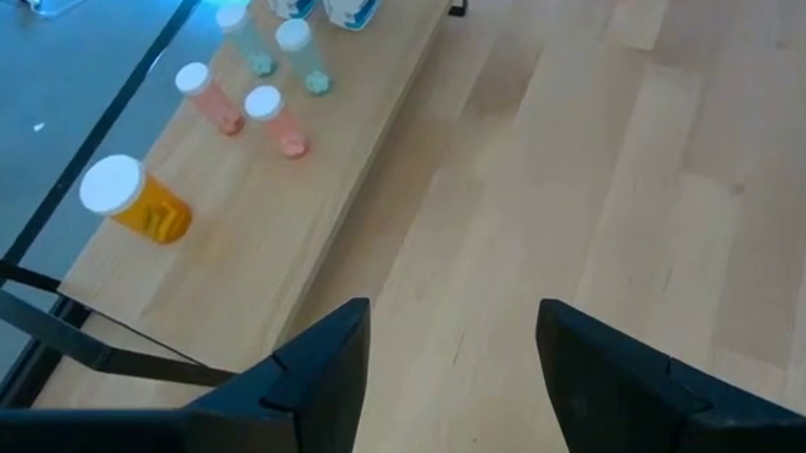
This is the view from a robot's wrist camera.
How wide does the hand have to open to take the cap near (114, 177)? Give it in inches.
1.8 inches.
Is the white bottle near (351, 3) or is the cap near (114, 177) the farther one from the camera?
The white bottle.
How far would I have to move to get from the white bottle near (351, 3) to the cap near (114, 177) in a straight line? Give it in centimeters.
23.2 centimeters.
